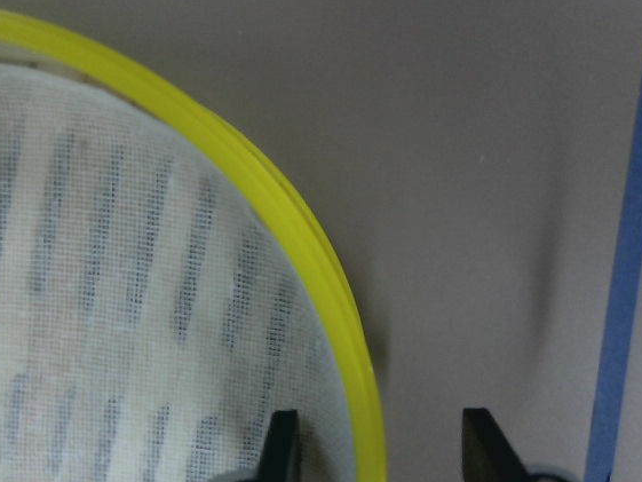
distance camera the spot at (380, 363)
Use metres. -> 0.178 m
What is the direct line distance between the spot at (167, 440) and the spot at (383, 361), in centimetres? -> 7.3 cm
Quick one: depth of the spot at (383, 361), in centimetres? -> 17.8 cm
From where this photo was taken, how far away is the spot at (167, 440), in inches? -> 6.5 in
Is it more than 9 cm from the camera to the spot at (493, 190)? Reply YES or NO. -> YES
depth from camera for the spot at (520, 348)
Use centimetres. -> 17.7 cm
